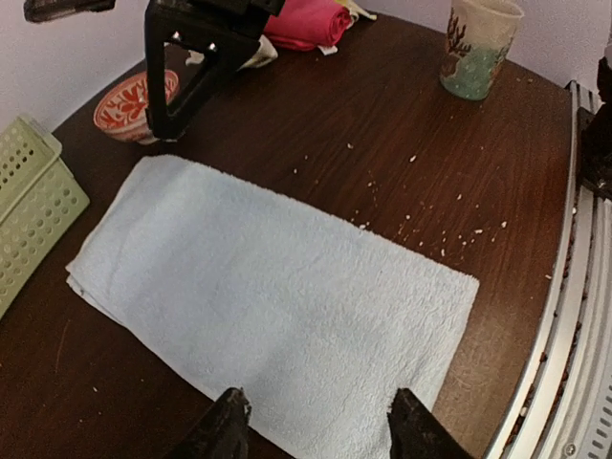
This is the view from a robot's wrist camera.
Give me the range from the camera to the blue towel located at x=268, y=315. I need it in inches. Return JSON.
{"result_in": 9}

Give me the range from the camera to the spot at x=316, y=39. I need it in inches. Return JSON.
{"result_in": 16}

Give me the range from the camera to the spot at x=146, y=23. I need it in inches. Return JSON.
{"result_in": 5}

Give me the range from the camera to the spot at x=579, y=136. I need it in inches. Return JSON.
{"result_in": 14}

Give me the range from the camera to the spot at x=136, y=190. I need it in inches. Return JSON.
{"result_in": 12}

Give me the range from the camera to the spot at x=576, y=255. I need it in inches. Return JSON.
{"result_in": 10}

